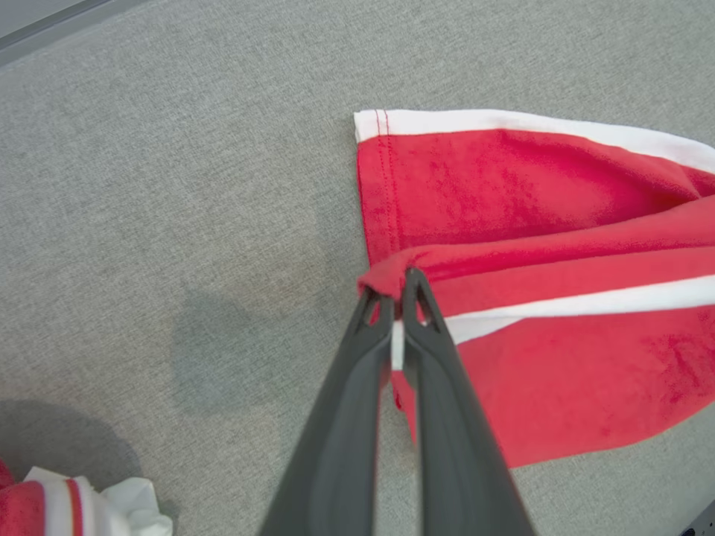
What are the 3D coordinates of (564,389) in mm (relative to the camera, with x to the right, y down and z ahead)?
(123, 72, 207)

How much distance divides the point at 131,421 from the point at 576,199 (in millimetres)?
269

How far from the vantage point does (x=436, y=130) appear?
200 millimetres

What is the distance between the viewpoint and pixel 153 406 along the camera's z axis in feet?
0.60

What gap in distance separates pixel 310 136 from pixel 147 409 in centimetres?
15.9

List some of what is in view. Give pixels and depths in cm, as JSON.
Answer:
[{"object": "garment", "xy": [581, 356], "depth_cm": 20.7}]

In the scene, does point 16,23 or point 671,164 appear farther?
point 671,164

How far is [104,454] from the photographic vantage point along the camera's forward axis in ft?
0.59

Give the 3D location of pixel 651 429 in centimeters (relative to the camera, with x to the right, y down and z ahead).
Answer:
(18.9, 10.5, 21.8)

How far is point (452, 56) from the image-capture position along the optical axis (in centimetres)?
20.8

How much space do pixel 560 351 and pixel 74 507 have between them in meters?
0.24

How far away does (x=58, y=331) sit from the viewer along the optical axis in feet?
0.59

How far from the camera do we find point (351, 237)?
19.6 centimetres

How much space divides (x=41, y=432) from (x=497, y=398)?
22.7 cm

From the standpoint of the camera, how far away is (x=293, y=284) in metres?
0.19

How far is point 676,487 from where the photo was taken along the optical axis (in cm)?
24.4

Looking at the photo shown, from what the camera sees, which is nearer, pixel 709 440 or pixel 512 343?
pixel 512 343

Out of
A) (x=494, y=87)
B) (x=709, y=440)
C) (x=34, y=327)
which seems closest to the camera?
(x=34, y=327)
